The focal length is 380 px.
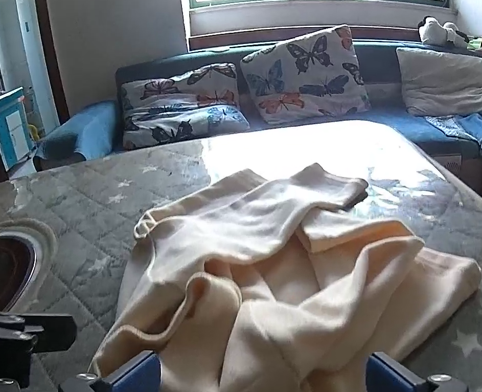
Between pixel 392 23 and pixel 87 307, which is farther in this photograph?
pixel 392 23

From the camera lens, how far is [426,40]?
6.625ft

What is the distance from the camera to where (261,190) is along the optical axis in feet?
1.315

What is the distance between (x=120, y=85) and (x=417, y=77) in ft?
5.363

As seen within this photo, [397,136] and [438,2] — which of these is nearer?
[397,136]

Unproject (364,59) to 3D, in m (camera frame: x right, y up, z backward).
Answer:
(0.668, 0.791, -1.967)

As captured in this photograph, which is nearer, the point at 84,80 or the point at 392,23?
the point at 84,80

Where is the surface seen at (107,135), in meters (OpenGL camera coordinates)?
(-0.630, 0.305, -1.725)

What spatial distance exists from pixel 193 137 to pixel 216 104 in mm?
262

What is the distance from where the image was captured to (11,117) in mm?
3000

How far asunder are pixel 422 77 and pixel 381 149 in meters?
1.732

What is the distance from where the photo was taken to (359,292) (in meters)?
0.201

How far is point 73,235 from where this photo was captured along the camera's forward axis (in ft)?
1.306

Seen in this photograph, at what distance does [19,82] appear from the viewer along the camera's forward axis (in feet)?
12.357

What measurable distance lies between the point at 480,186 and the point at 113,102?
186.5cm

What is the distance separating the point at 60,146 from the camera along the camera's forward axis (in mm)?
1389

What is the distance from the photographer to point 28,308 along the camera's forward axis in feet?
0.957

